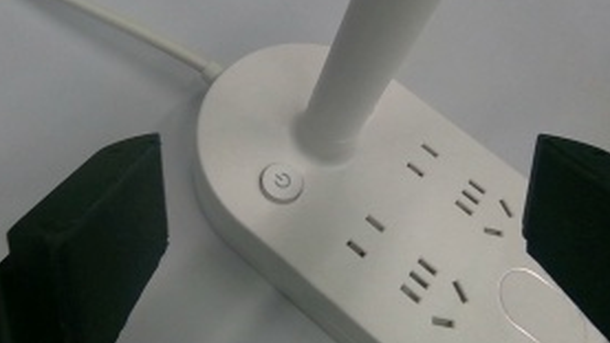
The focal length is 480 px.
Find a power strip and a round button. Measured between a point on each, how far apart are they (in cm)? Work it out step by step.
Power strip: at (382, 234), depth ≈ 17.7 cm
Round button: at (280, 179), depth ≈ 17.7 cm
Difference in the image plane ≈ 4.3 cm
Depth difference = 17.7 - 17.7 = 0.0 cm
Total distance = sqrt(difference in the image plane^2 + depth difference^2) = sqrt(4.3^2 + 0.0^2) = 4.3 cm
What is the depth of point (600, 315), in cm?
8.0
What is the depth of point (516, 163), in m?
0.247
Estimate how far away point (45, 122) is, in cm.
20.3
